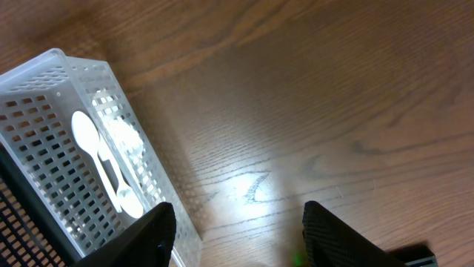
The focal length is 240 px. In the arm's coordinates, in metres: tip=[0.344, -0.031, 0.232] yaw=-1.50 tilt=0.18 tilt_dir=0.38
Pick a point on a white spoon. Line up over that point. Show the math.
White spoon: at (84, 130)
Spot straight below the gripper: (245, 112)
Error right in the image: about -0.236 m
Error up in the image: about -0.031 m
Image right, in the arm's axes = (cos(yaw), sin(yaw)) = (cos(-1.50), sin(-1.50)) = (0.071, -0.997)
Image up, in the arm's axes = (-sin(yaw), cos(yaw)) = (0.997, 0.071)
Move = error right * image right + error up * image up = -0.236 * (0.071, -0.997) + (-0.031) * (0.997, 0.071) = (-0.048, 0.233) m
Goal = tip + move = (0.344, -0.031) + (-0.048, 0.233) = (0.296, 0.202) m
Distance to move = sqrt((-0.048)^2 + 0.233^2) = 0.238 m
Lined up before moving (within 0.02 m)? 0.238 >= 0.02, so no
